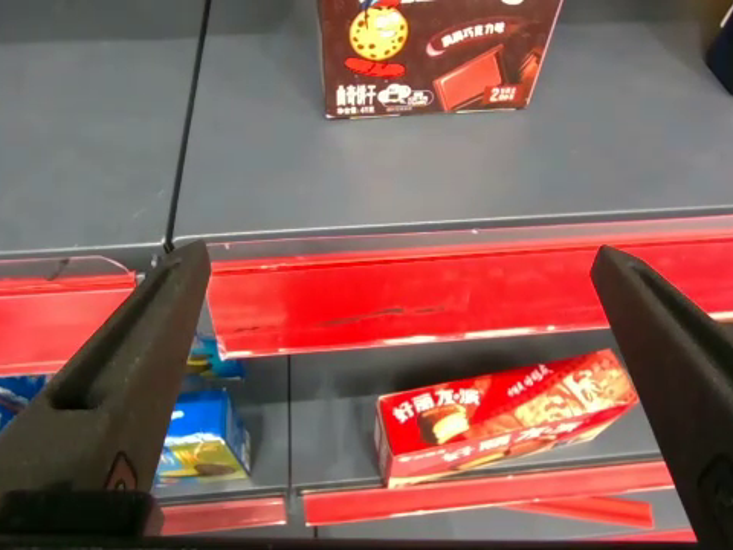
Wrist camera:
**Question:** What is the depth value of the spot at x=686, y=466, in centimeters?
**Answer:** 8.7

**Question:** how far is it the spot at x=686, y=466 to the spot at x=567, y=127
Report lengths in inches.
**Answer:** 6.3

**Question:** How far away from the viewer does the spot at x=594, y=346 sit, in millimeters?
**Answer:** 571

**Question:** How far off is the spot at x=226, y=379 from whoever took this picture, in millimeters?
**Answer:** 545

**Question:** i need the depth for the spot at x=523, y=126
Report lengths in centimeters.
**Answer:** 21.1

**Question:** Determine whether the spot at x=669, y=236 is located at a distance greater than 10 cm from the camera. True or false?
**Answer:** True

